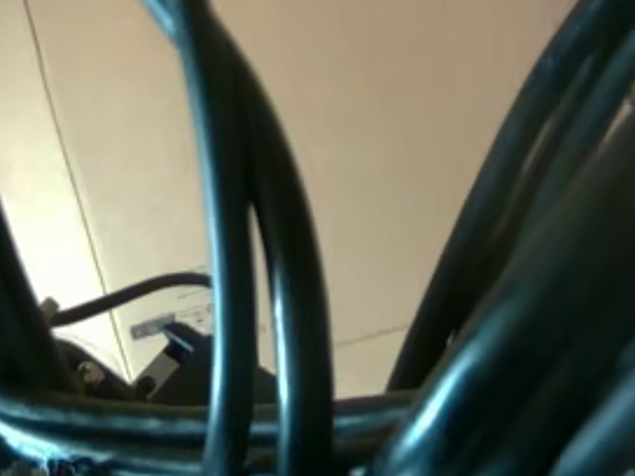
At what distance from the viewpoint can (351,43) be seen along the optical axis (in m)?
0.971

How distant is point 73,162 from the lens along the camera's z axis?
1.000 metres

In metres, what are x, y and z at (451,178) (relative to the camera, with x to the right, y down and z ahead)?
(0.158, -0.073, 0.969)

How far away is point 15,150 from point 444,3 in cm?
60.1

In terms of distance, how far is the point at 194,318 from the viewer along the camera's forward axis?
3.232 ft

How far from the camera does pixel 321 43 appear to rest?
0.973 metres

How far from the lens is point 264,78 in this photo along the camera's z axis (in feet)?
3.196

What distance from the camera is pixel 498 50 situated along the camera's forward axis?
0.965m

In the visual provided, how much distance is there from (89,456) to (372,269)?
87.7cm

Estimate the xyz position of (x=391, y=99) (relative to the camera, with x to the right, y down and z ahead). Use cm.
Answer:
(8.7, -17.3, 97.1)

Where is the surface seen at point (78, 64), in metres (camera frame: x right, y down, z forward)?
(-0.326, -0.238, 0.994)

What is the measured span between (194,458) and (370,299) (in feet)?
2.901

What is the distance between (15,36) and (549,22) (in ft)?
2.288

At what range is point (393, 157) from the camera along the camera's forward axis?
3.189ft

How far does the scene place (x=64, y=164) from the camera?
1002mm

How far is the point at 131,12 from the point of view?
3.220ft

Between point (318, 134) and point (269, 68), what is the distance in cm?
10.5

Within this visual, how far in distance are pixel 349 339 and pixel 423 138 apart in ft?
0.873
